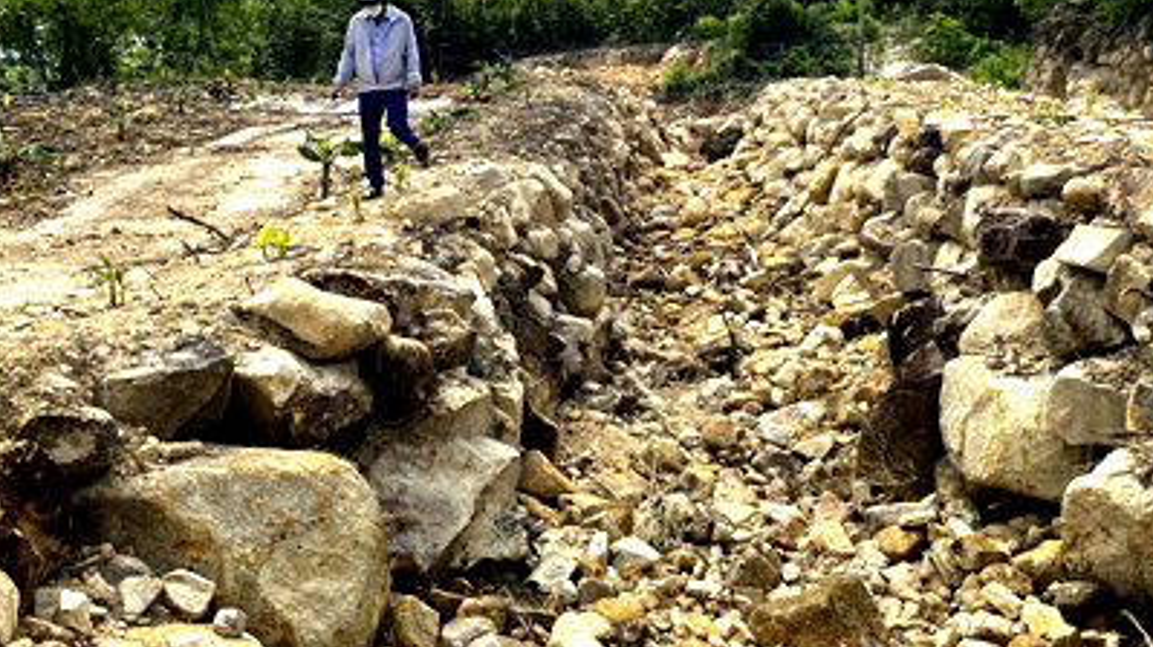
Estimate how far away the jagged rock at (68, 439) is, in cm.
404.3
